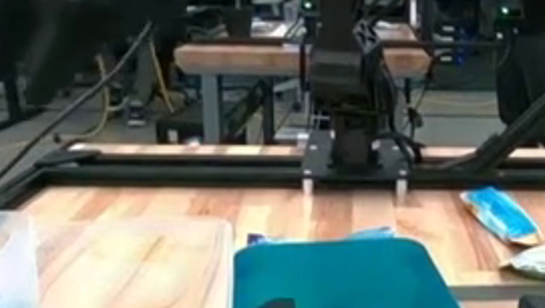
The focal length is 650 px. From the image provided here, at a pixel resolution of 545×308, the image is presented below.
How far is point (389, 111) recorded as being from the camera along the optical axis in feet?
2.366

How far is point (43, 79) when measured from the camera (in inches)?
15.86

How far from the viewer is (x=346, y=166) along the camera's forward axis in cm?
76.7

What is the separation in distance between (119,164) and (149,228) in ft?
0.745

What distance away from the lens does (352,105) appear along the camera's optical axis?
724mm

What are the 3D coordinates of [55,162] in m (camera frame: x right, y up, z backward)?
(-0.264, -0.012, -0.842)

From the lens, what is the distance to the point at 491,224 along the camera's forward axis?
0.613 m

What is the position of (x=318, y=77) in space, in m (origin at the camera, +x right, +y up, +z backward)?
(0.051, 0.080, -0.699)

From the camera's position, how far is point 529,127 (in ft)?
2.473

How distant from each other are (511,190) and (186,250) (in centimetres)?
39.9

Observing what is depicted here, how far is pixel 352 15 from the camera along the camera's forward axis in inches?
26.16

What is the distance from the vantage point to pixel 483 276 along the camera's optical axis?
20.79 inches

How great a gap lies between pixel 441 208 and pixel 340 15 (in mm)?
228

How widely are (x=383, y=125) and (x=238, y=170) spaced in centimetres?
18.8

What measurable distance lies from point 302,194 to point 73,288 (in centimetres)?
29.7

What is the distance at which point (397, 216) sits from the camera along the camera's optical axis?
66.8 cm

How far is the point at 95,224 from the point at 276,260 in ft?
0.948

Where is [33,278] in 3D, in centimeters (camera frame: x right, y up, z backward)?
(-16.0, -8.5, -45.5)
